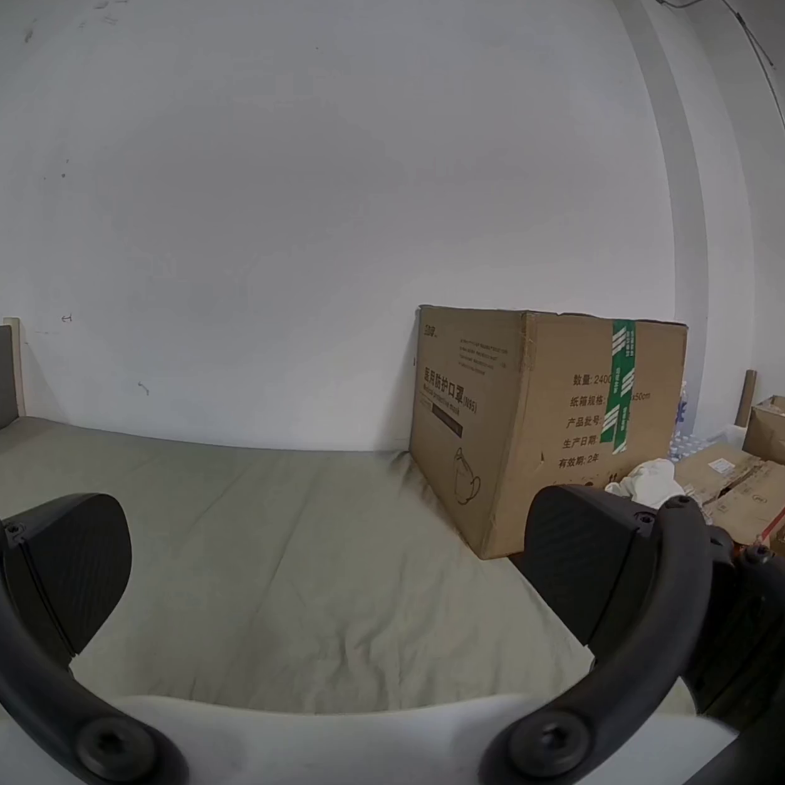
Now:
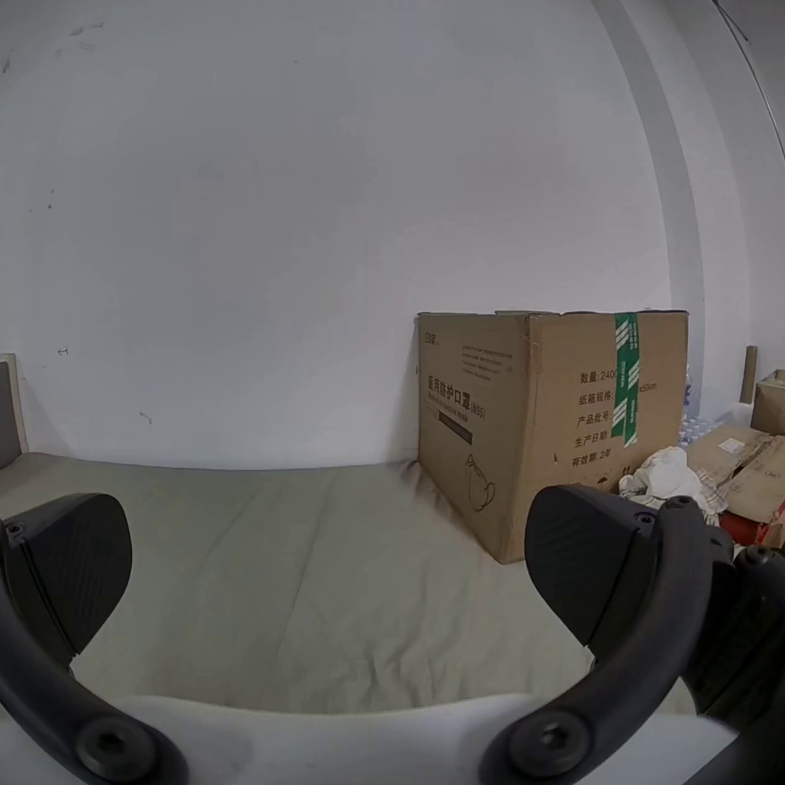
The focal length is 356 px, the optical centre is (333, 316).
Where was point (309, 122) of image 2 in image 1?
[326, 108]
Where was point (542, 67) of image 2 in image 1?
[563, 72]
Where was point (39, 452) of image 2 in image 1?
[36, 416]
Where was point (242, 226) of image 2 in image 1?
[252, 206]
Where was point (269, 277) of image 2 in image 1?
[275, 258]
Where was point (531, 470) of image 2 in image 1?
[517, 467]
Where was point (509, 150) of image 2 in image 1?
[523, 151]
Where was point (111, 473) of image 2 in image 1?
[105, 441]
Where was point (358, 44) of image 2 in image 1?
[380, 35]
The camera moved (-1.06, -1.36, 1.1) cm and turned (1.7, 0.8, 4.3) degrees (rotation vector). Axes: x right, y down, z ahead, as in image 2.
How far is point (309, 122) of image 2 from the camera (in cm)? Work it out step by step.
Same point in image 1: (326, 108)
Lens distortion: too large to triangulate
Estimated depth ≈ 111.5 cm
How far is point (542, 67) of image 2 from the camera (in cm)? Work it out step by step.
Same point in image 1: (563, 72)
Lens distortion: too large to triangulate
Estimated depth ≈ 118.2 cm
